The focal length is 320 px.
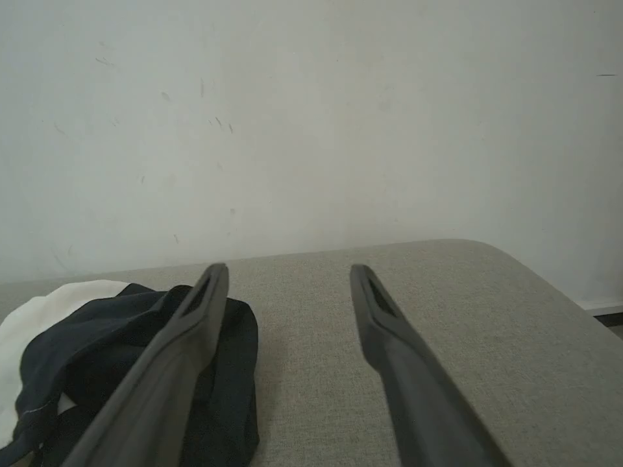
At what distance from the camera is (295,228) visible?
0.612 m

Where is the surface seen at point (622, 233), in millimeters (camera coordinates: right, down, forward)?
(640, -1, 677)

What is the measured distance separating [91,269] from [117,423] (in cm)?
72.1

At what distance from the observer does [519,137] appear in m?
0.563

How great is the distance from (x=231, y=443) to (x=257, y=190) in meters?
0.421

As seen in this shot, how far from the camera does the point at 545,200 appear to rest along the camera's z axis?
0.624 metres

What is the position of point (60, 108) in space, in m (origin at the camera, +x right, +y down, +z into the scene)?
(-0.417, -0.208, 0.492)

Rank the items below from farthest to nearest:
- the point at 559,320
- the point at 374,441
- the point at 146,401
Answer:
the point at 559,320, the point at 374,441, the point at 146,401

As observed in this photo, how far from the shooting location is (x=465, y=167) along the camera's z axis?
58.0 cm

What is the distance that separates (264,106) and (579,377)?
50.2 centimetres

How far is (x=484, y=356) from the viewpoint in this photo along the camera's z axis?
0.300m

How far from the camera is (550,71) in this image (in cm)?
51.6

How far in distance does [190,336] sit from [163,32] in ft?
1.731

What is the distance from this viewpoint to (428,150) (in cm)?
55.9

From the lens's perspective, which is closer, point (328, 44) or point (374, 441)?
point (374, 441)

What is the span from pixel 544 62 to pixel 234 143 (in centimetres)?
50.8

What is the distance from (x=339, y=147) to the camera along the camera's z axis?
21.43 inches

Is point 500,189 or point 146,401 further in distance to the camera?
point 500,189

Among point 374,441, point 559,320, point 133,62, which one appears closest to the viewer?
point 374,441

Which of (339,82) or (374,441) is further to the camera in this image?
(339,82)

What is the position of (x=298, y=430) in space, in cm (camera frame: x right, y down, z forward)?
(-1.1, 15.2, 24.4)

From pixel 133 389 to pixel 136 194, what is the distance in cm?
58.9

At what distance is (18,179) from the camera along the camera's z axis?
21.40 inches
